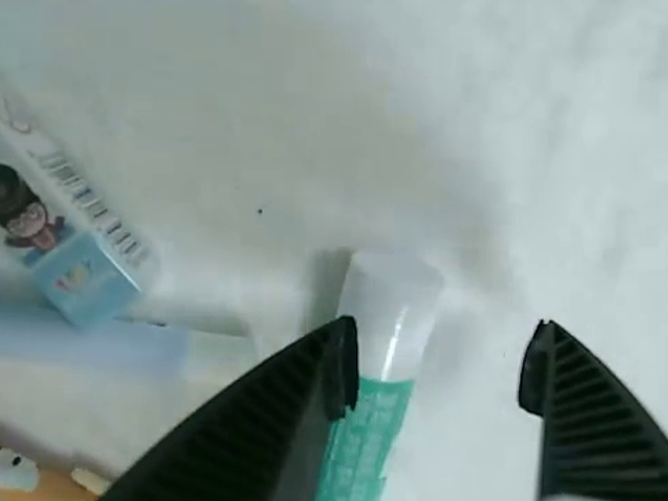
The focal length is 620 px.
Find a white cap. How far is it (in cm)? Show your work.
Position in the image: (392, 289)
Endpoints: (370, 377), (402, 253)
Apparent span = sqrt((402 - 370)**2 + (377 - 253)**2) = 128 px
Real span ~ 2.7 cm
Depth = focal length * real span / apparent span = 620 * 2.7 / 128 = 13.1 cm
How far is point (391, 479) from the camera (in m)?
0.155
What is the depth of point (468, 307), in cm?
13.9
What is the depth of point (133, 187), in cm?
12.9
